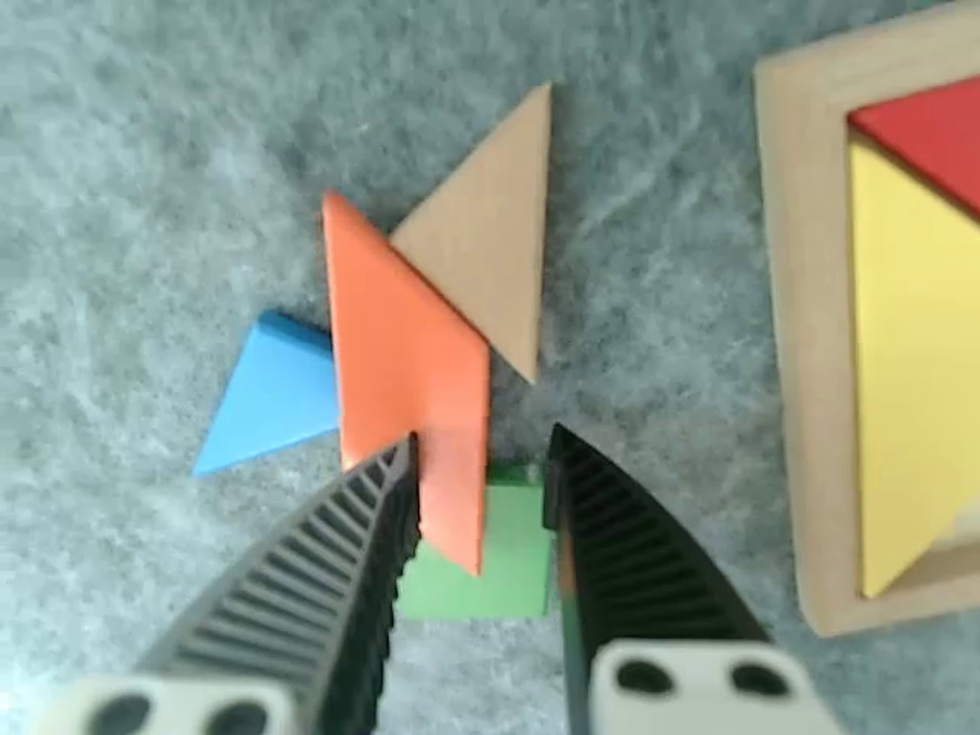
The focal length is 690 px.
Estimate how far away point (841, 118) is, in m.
0.10
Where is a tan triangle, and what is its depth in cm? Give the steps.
Position in the image: (490, 245)
Endpoints: (399, 225), (544, 233)
Apparent size = √((544 − 399)² + (233 − 225)²) = 145 px
Physical size ≈ 2.2 cm
Depth = focal length × physical size ÷ apparent size = 690 × 2.2 ÷ 145 = 10.5 cm
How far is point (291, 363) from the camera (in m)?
0.12
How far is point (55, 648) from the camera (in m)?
0.16
